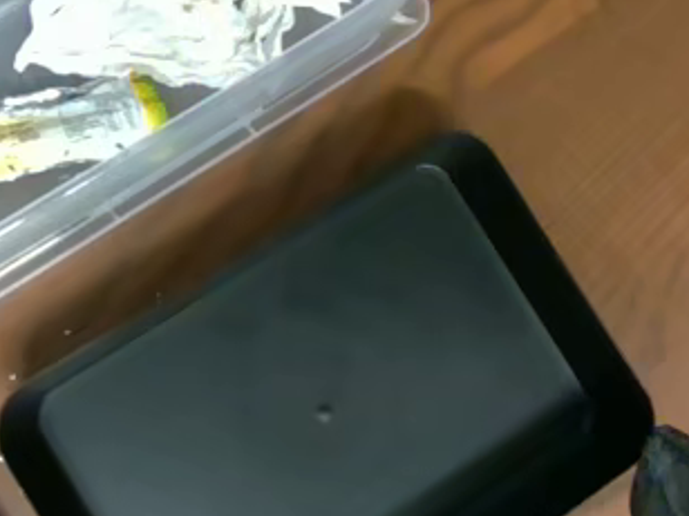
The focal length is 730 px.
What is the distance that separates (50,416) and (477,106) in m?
0.280

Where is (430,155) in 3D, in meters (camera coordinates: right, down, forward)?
(0.045, -0.056, 0.395)

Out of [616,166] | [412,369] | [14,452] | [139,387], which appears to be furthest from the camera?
[616,166]

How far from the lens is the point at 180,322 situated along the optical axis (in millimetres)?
366

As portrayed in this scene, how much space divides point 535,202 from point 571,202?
0.068ft

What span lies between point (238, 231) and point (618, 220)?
0.212 metres

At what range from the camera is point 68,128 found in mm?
337

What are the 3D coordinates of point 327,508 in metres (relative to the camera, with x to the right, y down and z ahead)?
(-0.010, 0.127, 0.374)

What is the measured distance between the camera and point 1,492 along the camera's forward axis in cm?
34.3

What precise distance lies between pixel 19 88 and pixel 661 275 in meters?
0.362

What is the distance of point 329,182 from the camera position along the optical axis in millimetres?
389

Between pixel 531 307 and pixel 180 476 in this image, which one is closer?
pixel 180 476

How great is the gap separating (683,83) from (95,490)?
0.394m

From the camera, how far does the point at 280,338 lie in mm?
376

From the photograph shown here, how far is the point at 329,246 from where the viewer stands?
1.264 feet

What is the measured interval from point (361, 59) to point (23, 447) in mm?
266

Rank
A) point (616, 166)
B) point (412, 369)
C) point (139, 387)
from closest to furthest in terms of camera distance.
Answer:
point (139, 387), point (412, 369), point (616, 166)

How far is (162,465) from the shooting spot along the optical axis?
0.359 metres

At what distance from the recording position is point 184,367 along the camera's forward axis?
1.198ft

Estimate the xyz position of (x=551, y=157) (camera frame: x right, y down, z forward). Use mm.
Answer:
(114, -57, 416)

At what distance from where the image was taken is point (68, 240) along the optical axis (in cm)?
35.7

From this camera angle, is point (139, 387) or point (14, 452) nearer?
point (14, 452)
